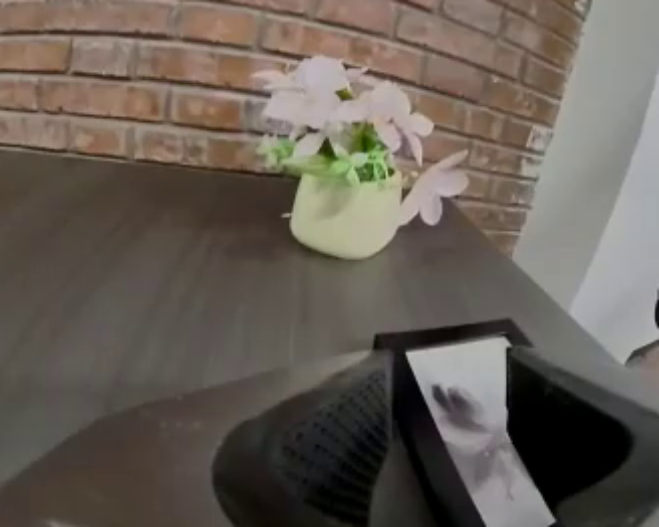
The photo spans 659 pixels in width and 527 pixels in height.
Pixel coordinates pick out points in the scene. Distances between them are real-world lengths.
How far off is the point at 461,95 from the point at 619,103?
0.897 ft

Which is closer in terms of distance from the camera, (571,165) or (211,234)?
(211,234)

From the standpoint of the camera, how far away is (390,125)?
0.729ft

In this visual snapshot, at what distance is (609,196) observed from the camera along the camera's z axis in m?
0.33

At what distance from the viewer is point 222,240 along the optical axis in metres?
0.31

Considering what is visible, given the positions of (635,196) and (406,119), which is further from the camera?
(635,196)

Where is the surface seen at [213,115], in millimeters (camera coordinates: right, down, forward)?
(-177, -200, 421)

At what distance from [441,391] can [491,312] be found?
105 millimetres

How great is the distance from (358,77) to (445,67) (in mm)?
234

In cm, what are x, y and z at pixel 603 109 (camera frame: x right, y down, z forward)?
(43.4, -24.4, 31.0)

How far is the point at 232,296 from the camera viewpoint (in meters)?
0.24

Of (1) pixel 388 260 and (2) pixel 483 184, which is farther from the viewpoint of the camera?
(2) pixel 483 184

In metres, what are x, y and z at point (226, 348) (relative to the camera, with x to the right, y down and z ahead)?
(-0.066, 0.053, 0.203)

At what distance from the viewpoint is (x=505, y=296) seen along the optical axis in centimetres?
25.9

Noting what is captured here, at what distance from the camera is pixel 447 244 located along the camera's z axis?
1.136ft

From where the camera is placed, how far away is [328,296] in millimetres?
254

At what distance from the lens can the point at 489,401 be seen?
162 millimetres

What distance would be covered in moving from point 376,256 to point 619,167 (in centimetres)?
40.5

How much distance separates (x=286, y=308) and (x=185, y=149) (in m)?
0.34

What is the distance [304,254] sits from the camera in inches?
11.92

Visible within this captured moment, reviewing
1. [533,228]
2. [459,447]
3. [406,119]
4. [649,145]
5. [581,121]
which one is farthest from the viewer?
[533,228]

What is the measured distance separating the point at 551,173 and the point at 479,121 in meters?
0.19

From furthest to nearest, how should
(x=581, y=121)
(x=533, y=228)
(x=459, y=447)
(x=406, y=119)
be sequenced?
(x=533, y=228)
(x=581, y=121)
(x=406, y=119)
(x=459, y=447)
